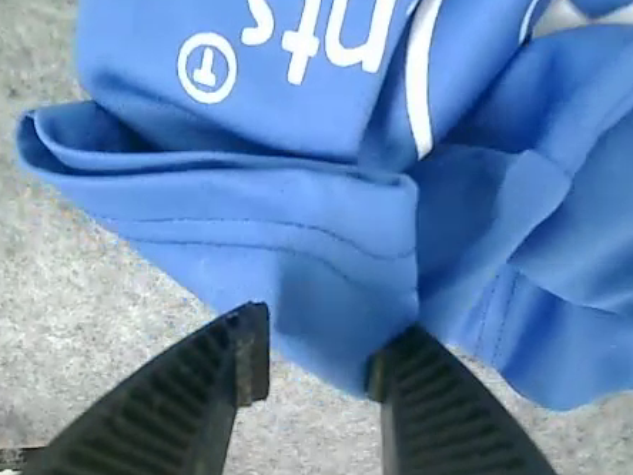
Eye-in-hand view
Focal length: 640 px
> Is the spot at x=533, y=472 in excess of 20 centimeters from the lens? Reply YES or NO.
NO
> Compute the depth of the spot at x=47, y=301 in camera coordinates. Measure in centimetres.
21.7 centimeters
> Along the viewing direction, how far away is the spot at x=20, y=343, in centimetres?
22.9 centimeters
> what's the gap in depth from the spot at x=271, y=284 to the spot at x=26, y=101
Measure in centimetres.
3.6 centimeters
